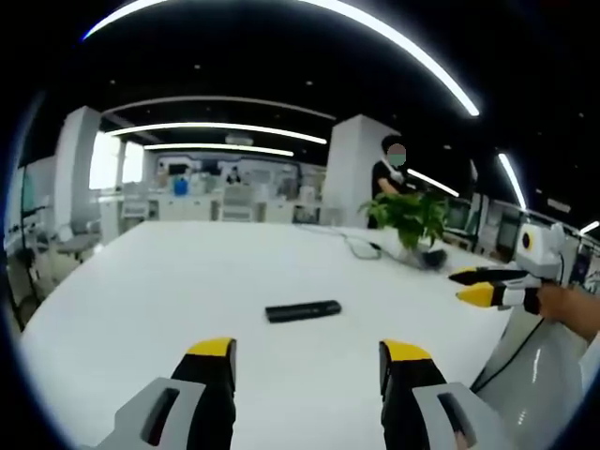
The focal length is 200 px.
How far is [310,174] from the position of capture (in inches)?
170.39

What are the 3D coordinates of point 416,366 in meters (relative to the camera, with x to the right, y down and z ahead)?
(0.051, 0.060, 0.072)

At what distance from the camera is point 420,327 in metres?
0.35

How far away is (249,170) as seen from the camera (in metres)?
3.91

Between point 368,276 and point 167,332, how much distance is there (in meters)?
0.55

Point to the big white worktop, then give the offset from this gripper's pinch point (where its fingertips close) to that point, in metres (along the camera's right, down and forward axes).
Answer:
(187, 281), offset (-0.282, 0.041, 0.268)

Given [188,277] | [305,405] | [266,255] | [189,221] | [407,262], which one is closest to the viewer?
[305,405]

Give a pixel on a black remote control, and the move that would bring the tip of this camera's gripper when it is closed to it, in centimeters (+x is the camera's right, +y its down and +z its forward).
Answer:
(303, 310), offset (-1.1, 7.8, 23.3)

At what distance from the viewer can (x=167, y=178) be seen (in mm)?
3175

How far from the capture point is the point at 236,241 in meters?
0.74

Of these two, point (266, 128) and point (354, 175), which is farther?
point (266, 128)

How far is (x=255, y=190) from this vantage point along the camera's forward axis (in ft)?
8.65

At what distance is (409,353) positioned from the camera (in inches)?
3.26

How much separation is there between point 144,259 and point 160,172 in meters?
4.26

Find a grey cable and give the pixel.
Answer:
(361, 246)

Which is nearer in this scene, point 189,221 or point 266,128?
point 189,221

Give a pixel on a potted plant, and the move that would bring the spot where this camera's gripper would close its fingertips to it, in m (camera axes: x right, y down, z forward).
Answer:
(410, 217), offset (0.382, -0.142, 0.564)

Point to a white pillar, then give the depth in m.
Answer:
(352,164), 3.010 m

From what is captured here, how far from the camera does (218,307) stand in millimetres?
337

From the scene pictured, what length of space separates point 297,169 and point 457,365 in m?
4.49

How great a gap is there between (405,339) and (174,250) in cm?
68.2

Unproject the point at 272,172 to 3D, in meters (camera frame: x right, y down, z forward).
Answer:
(-0.822, -1.505, 4.042)
